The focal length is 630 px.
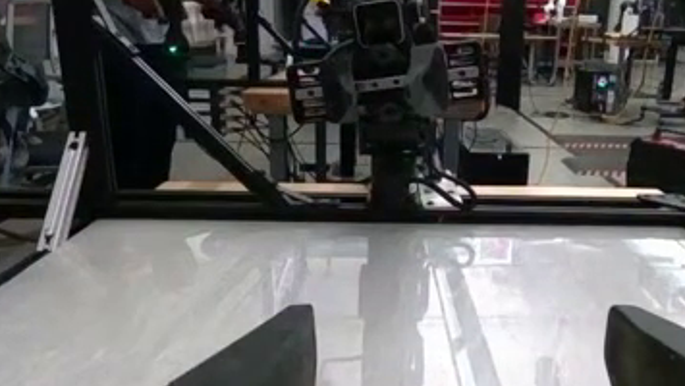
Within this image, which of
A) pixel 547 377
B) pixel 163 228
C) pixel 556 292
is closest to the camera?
pixel 547 377

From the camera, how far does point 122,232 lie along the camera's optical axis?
0.73 metres

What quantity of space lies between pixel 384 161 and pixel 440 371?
35.2 centimetres

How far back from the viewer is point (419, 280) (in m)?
0.58

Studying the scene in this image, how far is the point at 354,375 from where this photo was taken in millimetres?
437

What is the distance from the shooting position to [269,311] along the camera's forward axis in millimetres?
536

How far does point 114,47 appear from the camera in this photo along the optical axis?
763 mm

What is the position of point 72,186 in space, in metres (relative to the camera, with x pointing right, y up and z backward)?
(-0.305, 0.006, -0.760)

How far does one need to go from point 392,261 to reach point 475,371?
20.9cm

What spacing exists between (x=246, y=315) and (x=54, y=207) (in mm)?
329

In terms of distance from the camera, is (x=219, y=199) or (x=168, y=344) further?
(x=219, y=199)

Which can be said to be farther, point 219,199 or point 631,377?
point 219,199

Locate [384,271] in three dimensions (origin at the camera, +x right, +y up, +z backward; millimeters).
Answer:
(42, -75, -612)

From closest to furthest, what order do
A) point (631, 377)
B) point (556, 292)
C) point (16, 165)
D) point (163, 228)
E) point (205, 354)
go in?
1. point (631, 377)
2. point (205, 354)
3. point (556, 292)
4. point (163, 228)
5. point (16, 165)

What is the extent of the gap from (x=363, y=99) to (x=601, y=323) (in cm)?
28.8

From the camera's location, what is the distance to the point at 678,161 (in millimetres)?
2697

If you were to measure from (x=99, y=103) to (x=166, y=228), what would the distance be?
0.554 ft

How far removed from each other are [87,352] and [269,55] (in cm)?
199.4

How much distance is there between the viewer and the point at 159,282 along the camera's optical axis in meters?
0.60

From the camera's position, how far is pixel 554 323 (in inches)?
19.64

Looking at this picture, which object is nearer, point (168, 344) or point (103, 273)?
point (168, 344)

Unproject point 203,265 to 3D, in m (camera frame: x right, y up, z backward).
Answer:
(-0.134, -0.071, -0.636)

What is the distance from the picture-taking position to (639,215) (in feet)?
2.37
